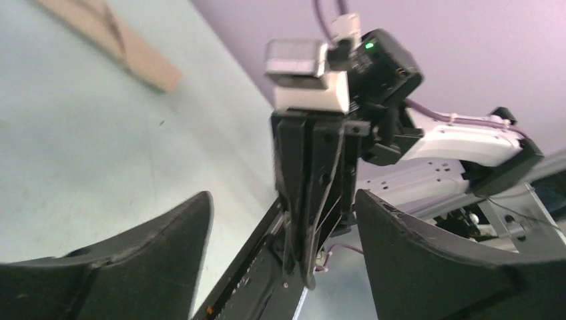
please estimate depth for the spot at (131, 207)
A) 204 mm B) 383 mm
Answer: B
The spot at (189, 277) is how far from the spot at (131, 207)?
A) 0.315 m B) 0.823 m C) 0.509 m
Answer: A
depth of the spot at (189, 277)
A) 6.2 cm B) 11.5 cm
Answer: B
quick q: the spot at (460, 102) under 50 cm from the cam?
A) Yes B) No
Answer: B
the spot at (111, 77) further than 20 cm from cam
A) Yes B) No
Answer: A
